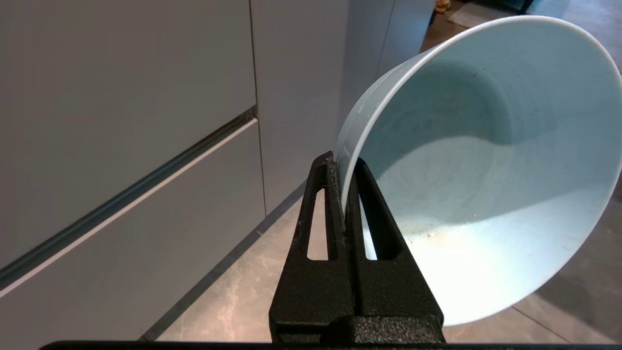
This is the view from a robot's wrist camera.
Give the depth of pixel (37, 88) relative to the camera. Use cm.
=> 27.7 centimeters
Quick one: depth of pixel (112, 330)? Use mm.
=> 517 millimeters
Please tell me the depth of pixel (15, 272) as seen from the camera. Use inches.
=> 13.7 inches
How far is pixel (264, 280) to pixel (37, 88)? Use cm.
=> 63.0 centimeters
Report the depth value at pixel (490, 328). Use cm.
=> 74.5 centimeters
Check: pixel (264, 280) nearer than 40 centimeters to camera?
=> No
